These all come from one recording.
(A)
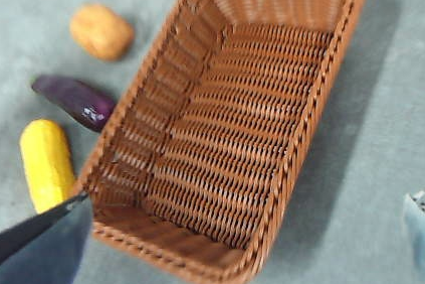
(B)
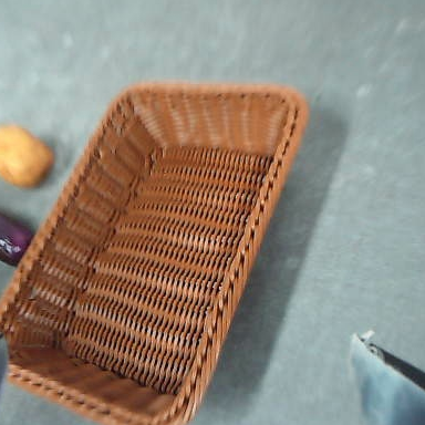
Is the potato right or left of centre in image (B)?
Left.
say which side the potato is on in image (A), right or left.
Left.
